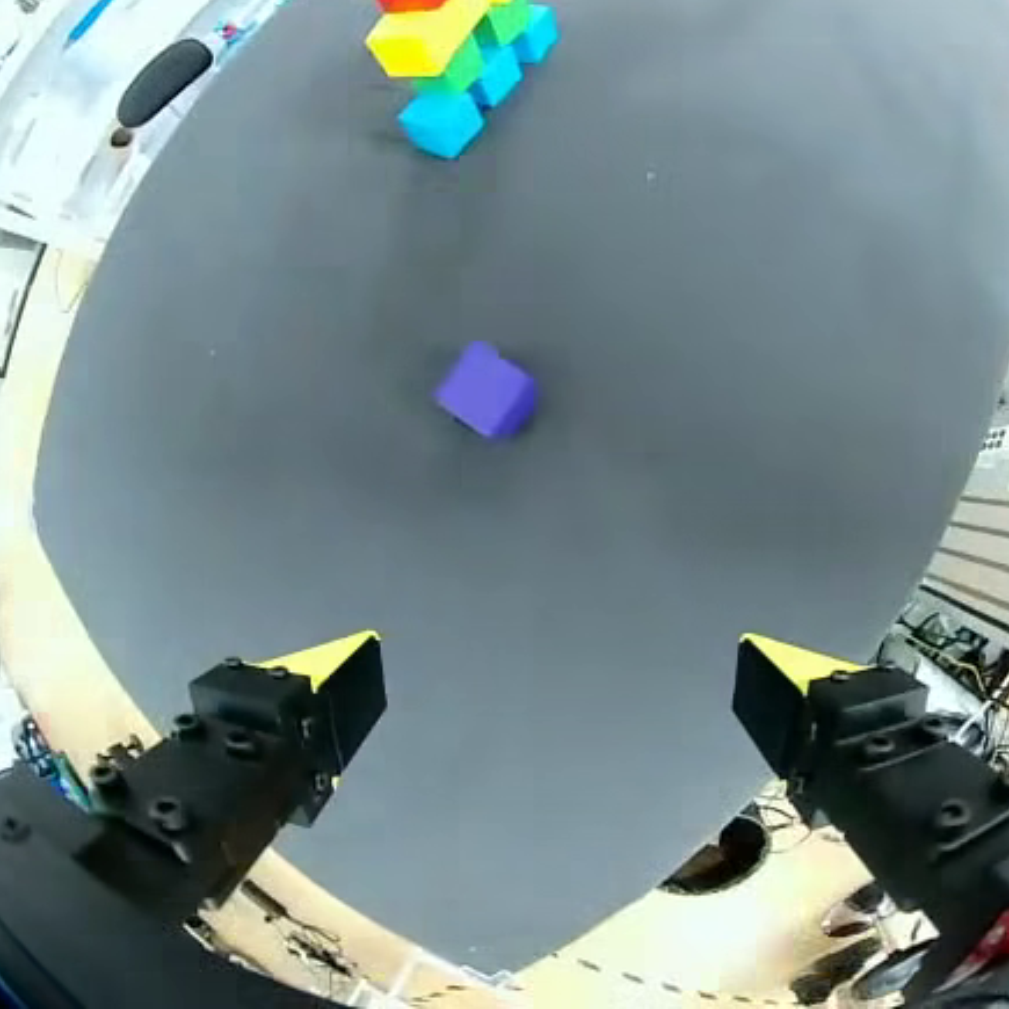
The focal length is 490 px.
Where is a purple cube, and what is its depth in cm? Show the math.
Location: (490, 393)
Endpoints: (468, 426), (511, 363)
Size in the image = √((511 - 468)² + (426 - 363)²) = 76 px
Actual size ≈ 3.1 cm
Distance from the camera = focal length × actual size / size in the image = 490 × 3.1 / 76 = 20.0 cm
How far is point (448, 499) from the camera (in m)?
0.225
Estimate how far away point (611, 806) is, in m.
0.212
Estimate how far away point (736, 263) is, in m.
0.205
